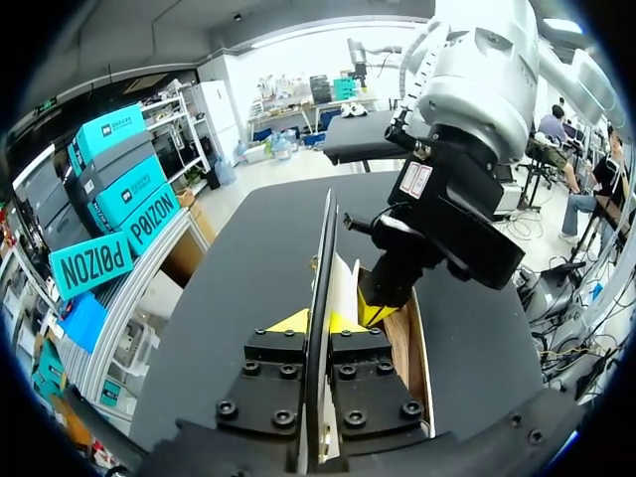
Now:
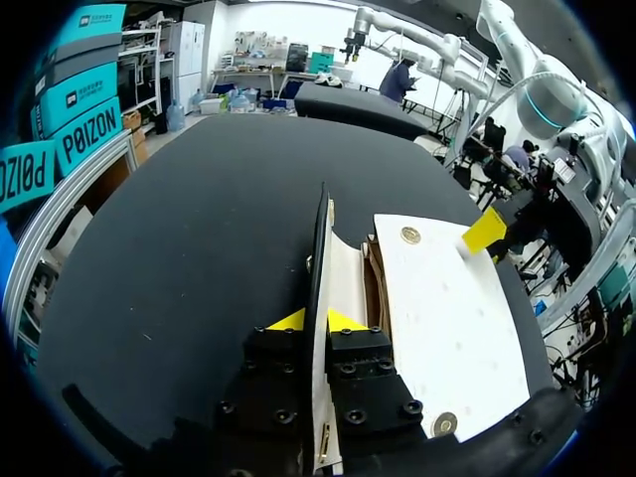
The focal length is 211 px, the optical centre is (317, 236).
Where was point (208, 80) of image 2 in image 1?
[245, 130]
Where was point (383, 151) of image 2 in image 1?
hidden
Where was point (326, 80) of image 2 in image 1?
[350, 112]
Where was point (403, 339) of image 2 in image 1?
hidden
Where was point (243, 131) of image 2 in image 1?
[280, 208]
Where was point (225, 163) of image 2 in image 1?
[268, 247]
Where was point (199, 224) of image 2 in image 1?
[256, 299]
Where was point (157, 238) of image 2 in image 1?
[231, 310]
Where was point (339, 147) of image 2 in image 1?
[355, 208]
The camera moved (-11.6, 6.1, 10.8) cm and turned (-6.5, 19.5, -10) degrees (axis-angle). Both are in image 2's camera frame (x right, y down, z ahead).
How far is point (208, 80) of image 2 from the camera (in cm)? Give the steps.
Match in image 1: (245, 130)
Lens distortion: too large to triangulate
Depth by eye: about 312.3 cm
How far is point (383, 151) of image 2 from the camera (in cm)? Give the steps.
Match in image 1: hidden, so can't triangulate
Depth by eye: about 47.1 cm
